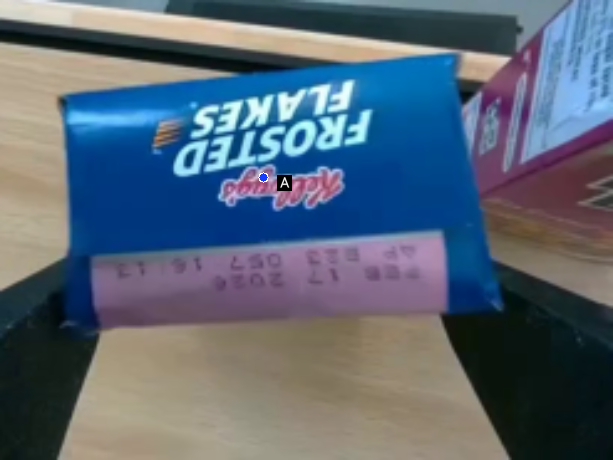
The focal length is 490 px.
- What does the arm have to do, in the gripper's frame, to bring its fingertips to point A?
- Relative to the jaws and in their own frame, point A is 0.006 metres left, 0.031 metres up and 0.025 metres back.
